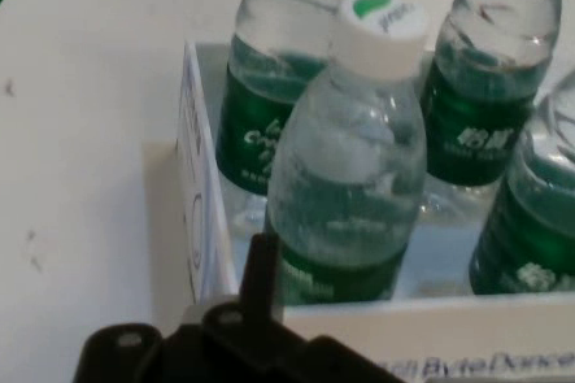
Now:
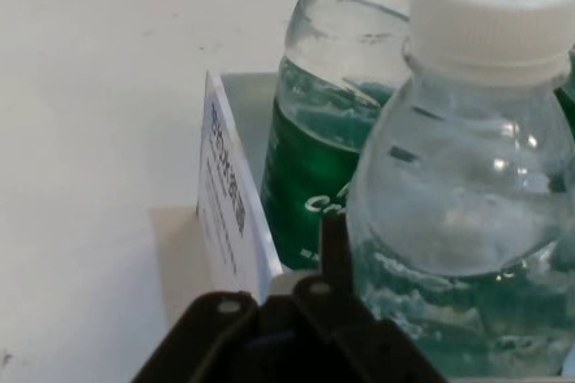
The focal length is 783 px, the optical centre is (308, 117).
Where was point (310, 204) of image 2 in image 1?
[248, 137]
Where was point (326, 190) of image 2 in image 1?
[258, 126]
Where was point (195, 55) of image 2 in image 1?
[188, 28]
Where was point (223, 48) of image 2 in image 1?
[211, 24]
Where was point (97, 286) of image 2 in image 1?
[99, 192]
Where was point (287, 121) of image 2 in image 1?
[235, 79]
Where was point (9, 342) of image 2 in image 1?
[34, 224]
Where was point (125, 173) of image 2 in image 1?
[124, 115]
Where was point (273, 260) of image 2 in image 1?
[214, 168]
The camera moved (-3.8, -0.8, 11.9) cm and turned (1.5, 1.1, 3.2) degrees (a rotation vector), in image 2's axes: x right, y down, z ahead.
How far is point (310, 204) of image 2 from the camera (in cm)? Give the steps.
In image 1: (248, 137)
Lens distortion: small
Without the rotation = (248, 137) rotated by (-1.5, -1.1, -3.2) degrees = (235, 161)
Parallax in x = 235 - 310 = -75 px
Pixels from centre = 235 - 308 = -73 px
Depth = (focal length * move right - pixels from centre * move ahead) / parallax = (783 * (-3.8) - (-73) * 11.9) / (-75) = (-2975.4 - (-868.7)) / (-75) = -2106.7 / (-75) = 28.1 cm
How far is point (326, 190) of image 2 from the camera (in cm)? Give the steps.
In image 1: (258, 126)
Lens distortion: small
Without the rotation = (258, 126) rotated by (-1.5, -1.1, -3.2) degrees = (244, 150)
Parallax in x = 244 - 326 = -82 px
Pixels from centre = 244 - 308 = -64 px
Depth = (focal length * move right - pixels from centre * move ahead) / parallax = (783 * (-3.8) - (-64) * 11.9) / (-82) = (-2975.4 - (-761.6)) / (-82) = -2213.8 / (-82) = 27.0 cm
